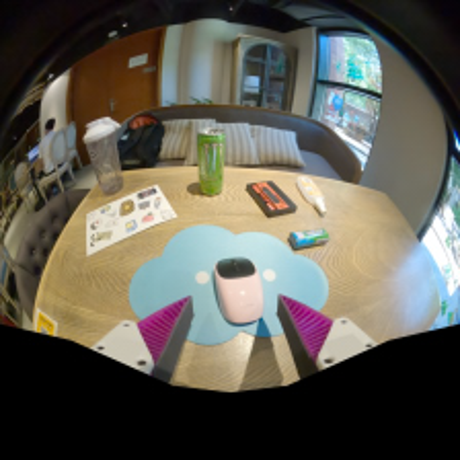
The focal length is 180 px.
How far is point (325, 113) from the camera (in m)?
1.627
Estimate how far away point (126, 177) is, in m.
0.481
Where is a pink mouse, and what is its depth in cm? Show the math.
Location: (241, 290)
Opposite edges: (219, 293), (262, 287)
Span in pixels = sqrt((262 - 219)^2 + (293 - 287)^2) = 43 px
Actual span: about 5.7 cm
Depth = focal length * actual span / span in pixels = 180 * 5.7 / 43 = 23.9 cm
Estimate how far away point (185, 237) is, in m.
0.323
